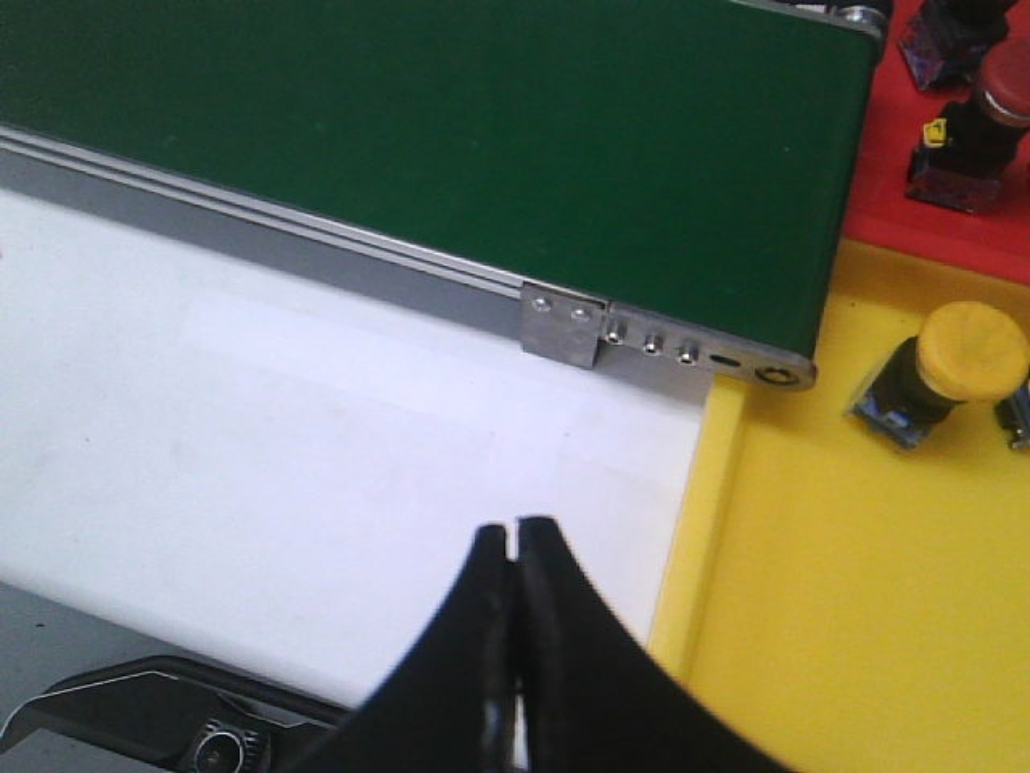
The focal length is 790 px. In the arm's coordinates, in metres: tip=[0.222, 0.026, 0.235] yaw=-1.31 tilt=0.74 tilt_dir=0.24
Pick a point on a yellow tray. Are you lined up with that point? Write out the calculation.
Yellow tray: at (837, 630)
Where the gripper would land if it went straight down: (522, 652)
Gap right in the image ≈ 0.127 m
Gap up in the image ≈ 0.006 m
Image right, in the arm's axes = (cos(yaw), sin(yaw)) = (cos(-1.31), sin(-1.31)) = (0.258, -0.966)
Image up, in the arm's axes = (-sin(yaw), cos(yaw)) = (0.966, 0.258)
Move = gap right × image right + gap up × image up = 0.127 × (0.258, -0.966) + 0.006 × (0.966, 0.258) = (0.039, -0.121) m
Goal = tip + move = (0.222, 0.026) + (0.039, -0.121) = (0.261, -0.095) m
Distance to move = √(0.039² + (-0.121)²) = 0.127 m
Lined up (within 0.02 m)? 0.127 ≥ 0.02, so no
